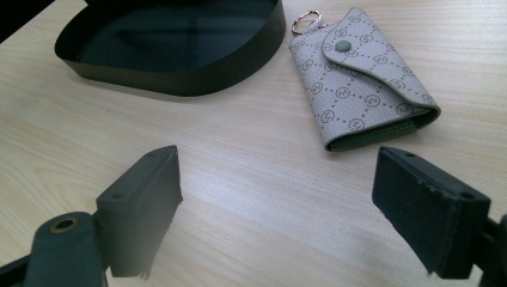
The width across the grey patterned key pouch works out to 6 cm.
